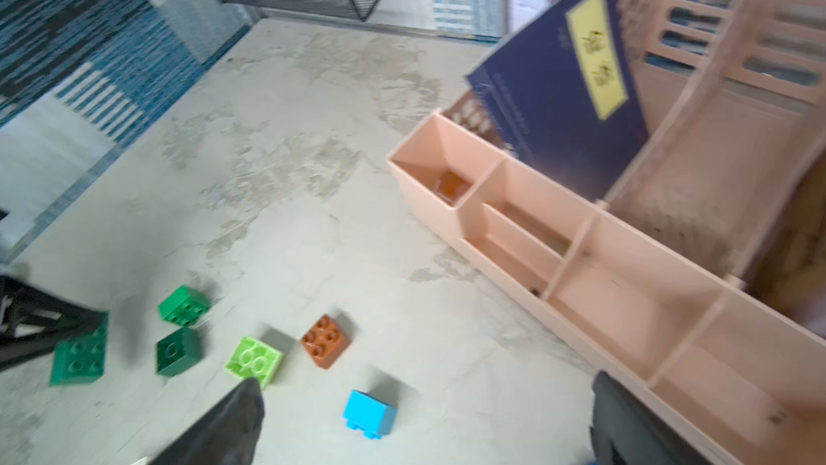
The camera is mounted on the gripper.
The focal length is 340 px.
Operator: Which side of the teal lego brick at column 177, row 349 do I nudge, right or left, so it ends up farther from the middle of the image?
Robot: Right.
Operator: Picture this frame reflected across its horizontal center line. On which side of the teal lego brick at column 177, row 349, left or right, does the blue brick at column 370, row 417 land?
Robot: Right.
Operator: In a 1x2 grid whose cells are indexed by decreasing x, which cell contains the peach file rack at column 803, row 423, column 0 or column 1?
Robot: Column 0.
